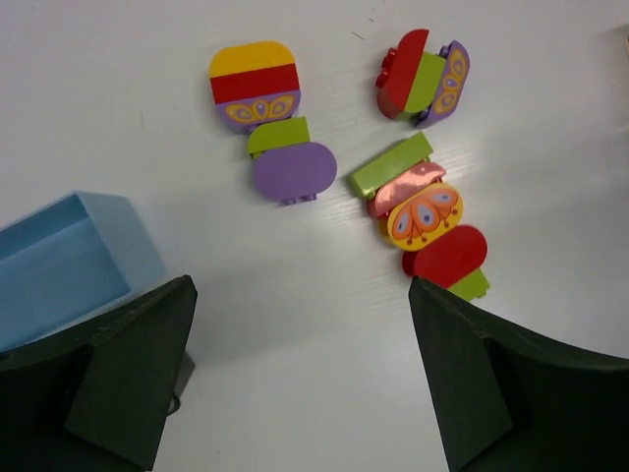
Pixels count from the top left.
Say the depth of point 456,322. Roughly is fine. ~99 mm
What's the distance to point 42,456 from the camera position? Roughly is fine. ~71 mm
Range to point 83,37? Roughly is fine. ~298 mm
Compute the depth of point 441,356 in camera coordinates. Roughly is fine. ~111 mm
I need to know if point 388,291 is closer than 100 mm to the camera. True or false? false
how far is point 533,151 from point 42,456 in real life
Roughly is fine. ~368 mm
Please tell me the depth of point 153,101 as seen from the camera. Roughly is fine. ~305 mm
